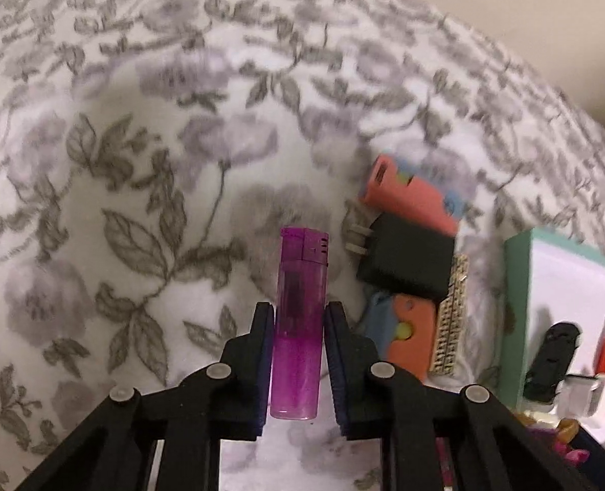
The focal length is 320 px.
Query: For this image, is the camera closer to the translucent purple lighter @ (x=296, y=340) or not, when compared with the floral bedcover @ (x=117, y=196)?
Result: yes
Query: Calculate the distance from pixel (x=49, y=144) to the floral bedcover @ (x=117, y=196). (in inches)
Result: 3.4 inches
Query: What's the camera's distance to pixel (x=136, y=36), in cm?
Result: 21.5 centimeters
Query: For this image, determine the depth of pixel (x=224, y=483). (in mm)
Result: 141 millimeters
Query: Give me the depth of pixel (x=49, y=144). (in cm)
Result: 17.3 centimeters
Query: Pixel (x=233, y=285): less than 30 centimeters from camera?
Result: yes
